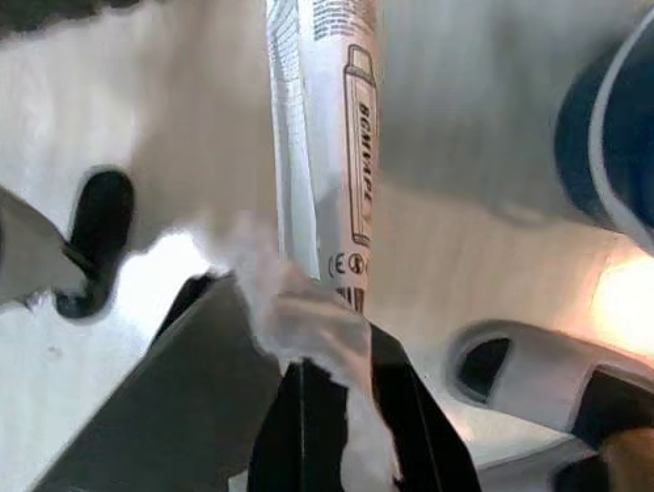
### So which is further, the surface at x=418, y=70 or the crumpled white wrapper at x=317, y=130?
the surface at x=418, y=70

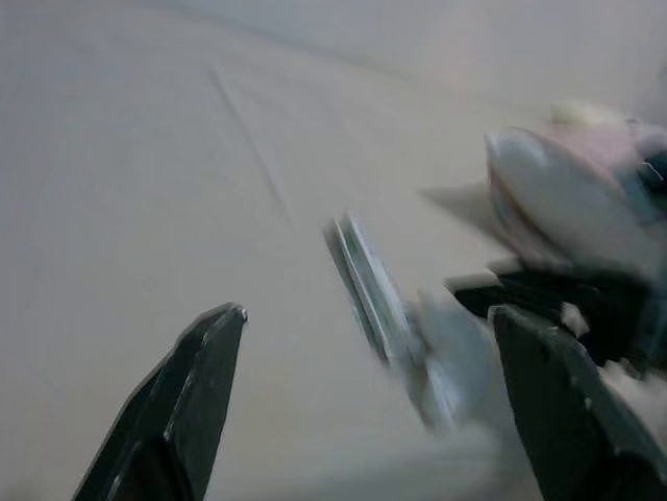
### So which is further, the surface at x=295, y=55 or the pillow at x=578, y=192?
the surface at x=295, y=55

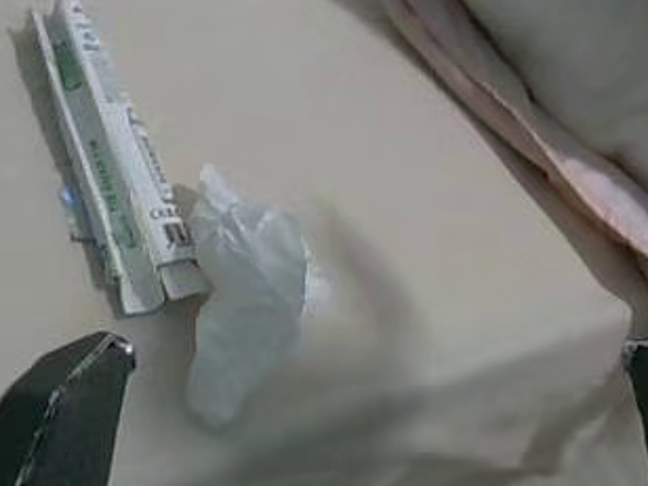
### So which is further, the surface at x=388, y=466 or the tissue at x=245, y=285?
the surface at x=388, y=466

